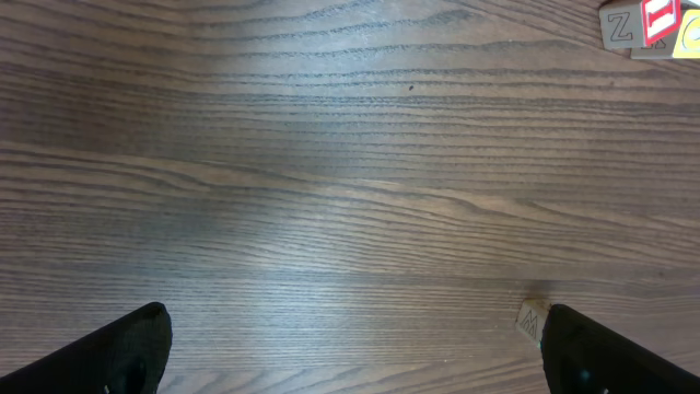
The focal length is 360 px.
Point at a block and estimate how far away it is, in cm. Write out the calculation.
Location: (536, 306)
Edges: (527, 335), (537, 299)
Apparent span = sqrt((537 - 527)**2 + (335 - 299)**2) = 37 px
Actual span ~ 3.5 cm
Distance = focal length * actual span / apparent span = 360 * 3.5 / 37 = 34.1 cm
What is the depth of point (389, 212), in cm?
25.9
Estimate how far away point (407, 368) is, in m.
0.317
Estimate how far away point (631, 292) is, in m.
0.366
